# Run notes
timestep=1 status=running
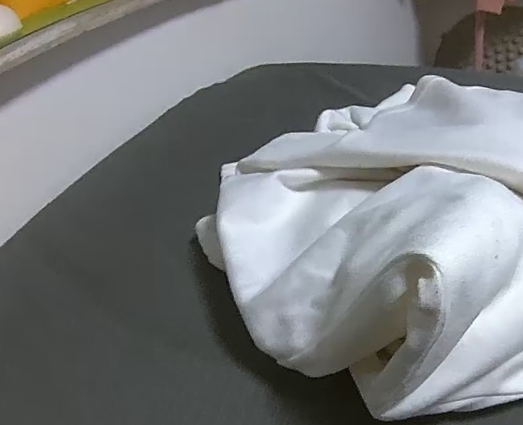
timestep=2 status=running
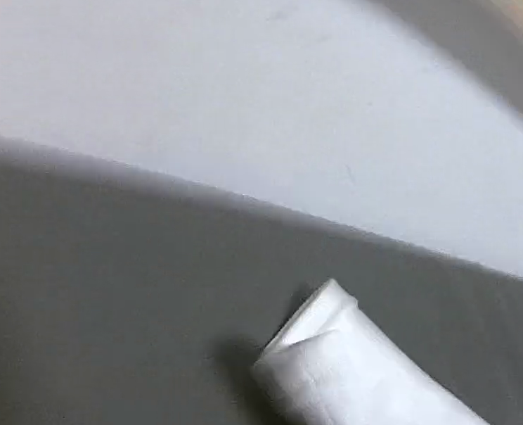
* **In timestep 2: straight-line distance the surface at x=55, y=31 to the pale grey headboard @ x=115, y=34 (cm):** 2.4
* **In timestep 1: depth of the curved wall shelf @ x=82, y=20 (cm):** 50.6
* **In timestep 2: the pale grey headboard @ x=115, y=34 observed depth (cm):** 19.5
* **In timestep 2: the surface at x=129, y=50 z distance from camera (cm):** 20.1
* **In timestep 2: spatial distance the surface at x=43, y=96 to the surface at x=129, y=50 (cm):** 3.8
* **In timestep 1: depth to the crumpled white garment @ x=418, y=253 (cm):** 19.9
